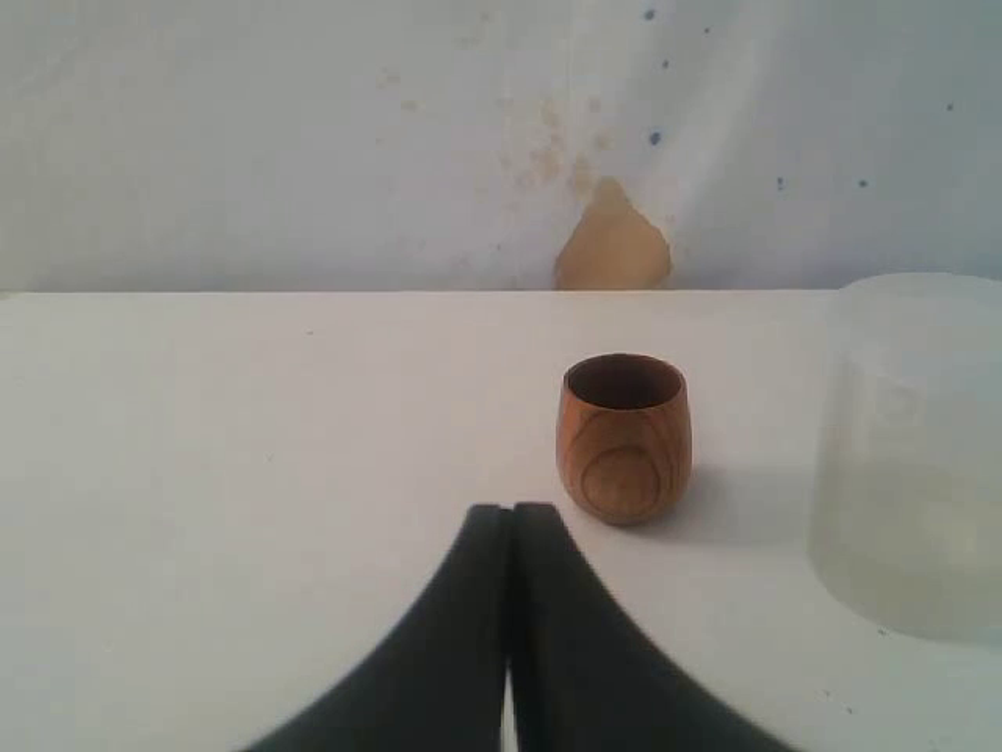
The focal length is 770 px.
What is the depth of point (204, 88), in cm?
74.0
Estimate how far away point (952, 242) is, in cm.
72.8
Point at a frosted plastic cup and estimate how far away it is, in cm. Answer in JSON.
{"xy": [905, 520], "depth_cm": 33.9}
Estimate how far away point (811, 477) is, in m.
0.464
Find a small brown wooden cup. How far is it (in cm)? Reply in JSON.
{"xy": [623, 431], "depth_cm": 39.6}
